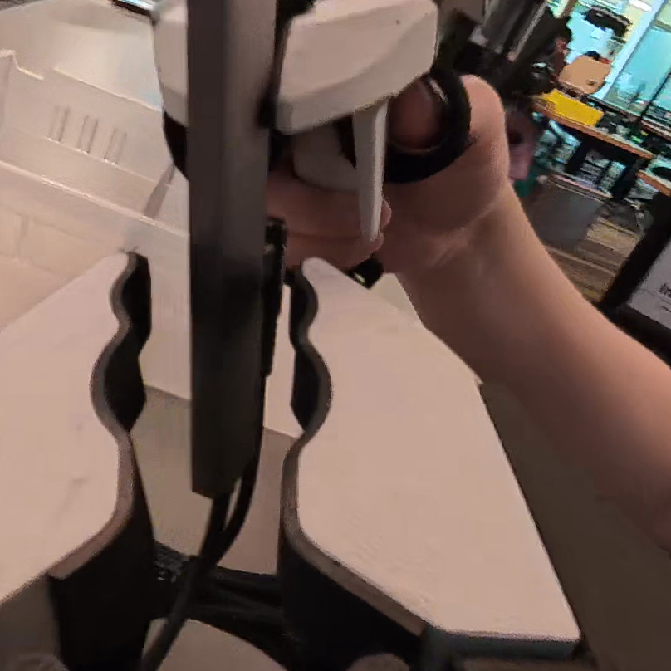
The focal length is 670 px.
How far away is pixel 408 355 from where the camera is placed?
102 mm

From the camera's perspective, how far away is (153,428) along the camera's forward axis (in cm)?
34.8

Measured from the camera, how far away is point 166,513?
304mm

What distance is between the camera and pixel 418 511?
79 millimetres

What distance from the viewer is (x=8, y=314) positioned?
342mm
